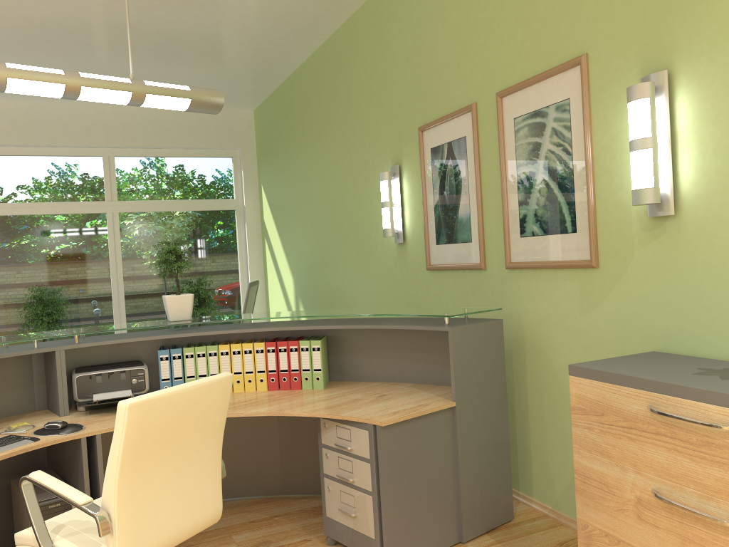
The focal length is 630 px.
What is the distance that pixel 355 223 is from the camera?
18.2 feet

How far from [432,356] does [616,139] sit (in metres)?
1.48

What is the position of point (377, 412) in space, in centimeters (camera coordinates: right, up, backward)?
(6, -66, -300)

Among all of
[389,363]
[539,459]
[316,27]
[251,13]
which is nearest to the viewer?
[539,459]

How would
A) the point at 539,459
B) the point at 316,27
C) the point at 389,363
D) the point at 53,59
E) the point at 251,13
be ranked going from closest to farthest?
the point at 539,459 < the point at 389,363 < the point at 251,13 < the point at 316,27 < the point at 53,59

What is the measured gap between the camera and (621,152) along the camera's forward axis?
2.79m

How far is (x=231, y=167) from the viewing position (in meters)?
8.45

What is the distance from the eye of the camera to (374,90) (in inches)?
198

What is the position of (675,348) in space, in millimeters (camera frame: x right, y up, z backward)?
(1280, -309, -2600)

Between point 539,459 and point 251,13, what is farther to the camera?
point 251,13

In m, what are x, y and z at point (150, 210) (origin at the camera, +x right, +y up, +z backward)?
(-2.72, 0.80, -8.02)

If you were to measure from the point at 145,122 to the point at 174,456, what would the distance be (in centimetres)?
658

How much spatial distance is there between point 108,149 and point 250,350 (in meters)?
5.25

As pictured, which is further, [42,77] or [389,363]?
[389,363]

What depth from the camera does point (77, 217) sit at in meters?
7.70

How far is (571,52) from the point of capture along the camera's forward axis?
303 cm

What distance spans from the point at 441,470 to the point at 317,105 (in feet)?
13.8

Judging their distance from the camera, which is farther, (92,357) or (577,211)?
(92,357)

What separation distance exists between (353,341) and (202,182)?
5227 millimetres

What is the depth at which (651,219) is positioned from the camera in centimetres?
267

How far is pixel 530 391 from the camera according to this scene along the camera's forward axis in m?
3.48

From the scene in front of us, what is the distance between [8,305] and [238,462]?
493cm

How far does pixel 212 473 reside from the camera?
2363 mm
